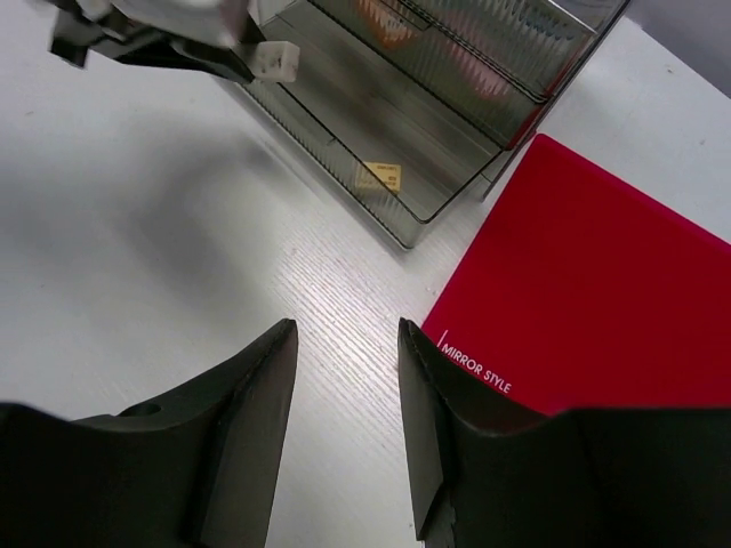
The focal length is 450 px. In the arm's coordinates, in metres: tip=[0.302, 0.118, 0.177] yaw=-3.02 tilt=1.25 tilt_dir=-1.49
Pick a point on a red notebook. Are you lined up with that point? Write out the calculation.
Red notebook: pixel (587, 296)
Spot straight below the gripper: (328, 391)
Error right in the image ≈ 0.195 m
Error up in the image ≈ 0.073 m
Image right, in the arm's axes = (cos(yaw), sin(yaw)) = (cos(-3.02), sin(-3.02)) = (-0.993, -0.121)
Image up, in the arm's axes = (-sin(yaw), cos(yaw)) = (0.121, -0.993)
Move = error right * image right + error up * image up = 0.195 * (-0.993, -0.121) + 0.073 * (0.121, -0.993) = (-0.185, -0.096) m
New position = tip + move = (0.302, 0.118) + (-0.185, -0.096) = (0.117, 0.022) m
Length of the move = sqrt((-0.185)^2 + (-0.096)^2) = 0.208 m
Lined up (within 0.02 m)? 0.208 >= 0.02, so no
